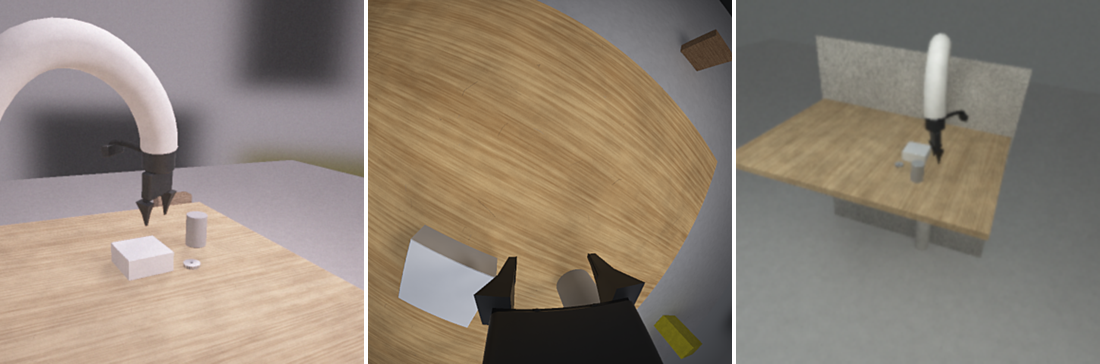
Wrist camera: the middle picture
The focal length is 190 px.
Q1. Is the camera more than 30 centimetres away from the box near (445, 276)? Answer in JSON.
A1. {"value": false}

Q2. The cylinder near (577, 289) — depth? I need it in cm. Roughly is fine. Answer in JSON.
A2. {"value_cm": 19}

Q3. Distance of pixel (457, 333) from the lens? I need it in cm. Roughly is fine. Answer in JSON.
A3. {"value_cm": 21}

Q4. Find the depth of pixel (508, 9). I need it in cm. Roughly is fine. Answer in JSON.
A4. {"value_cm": 16}

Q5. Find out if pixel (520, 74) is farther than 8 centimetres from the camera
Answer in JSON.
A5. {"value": true}

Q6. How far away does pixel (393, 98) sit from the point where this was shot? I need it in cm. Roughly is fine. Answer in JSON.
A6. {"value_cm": 15}

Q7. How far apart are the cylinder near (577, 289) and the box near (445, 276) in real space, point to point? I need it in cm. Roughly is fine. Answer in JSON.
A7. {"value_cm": 14}

